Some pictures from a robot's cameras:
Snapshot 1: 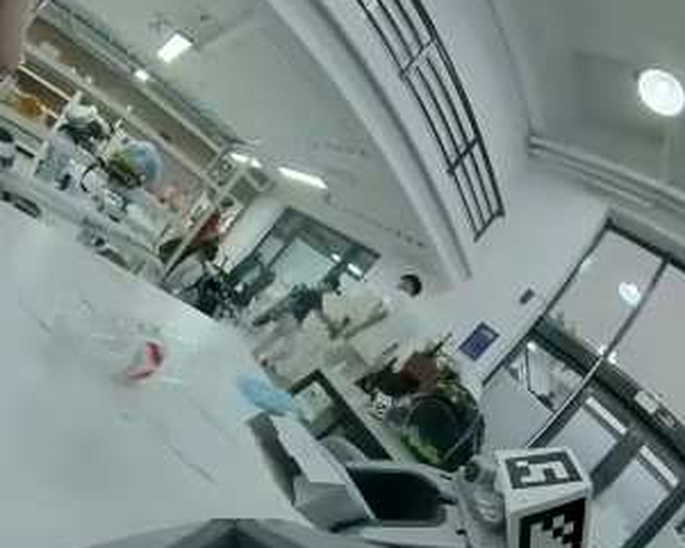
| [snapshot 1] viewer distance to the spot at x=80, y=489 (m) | 0.16 |
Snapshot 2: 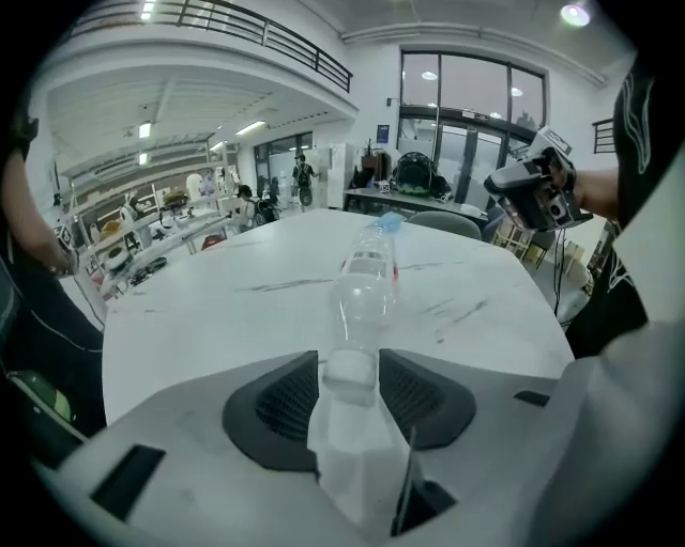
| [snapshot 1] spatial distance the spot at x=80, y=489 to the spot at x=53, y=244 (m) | 0.50 |
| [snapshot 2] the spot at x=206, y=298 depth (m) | 0.18 |
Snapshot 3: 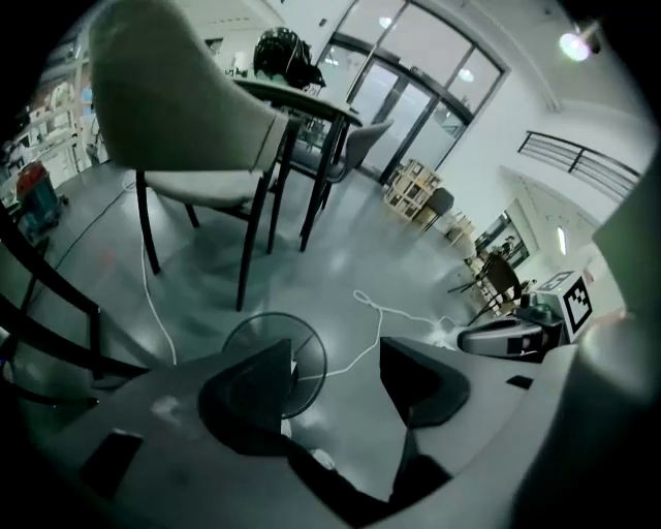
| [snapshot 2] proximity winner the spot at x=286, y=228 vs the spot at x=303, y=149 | spot at x=286, y=228 |
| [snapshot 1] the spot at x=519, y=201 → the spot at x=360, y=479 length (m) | 5.61 |
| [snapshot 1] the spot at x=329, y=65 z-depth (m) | 2.62 |
